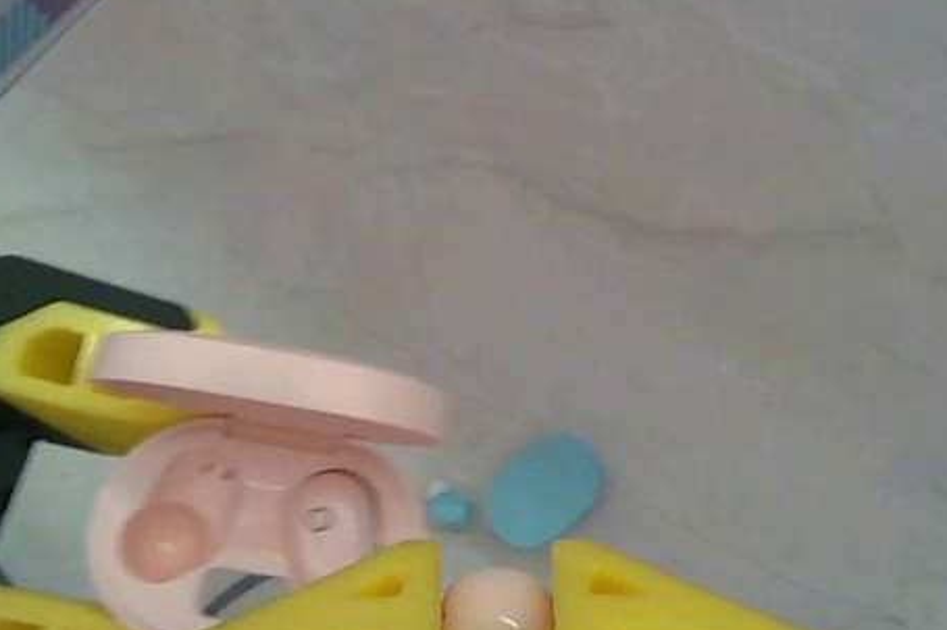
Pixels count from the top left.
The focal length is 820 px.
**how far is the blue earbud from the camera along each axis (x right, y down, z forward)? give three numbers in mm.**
-16, 112, 399

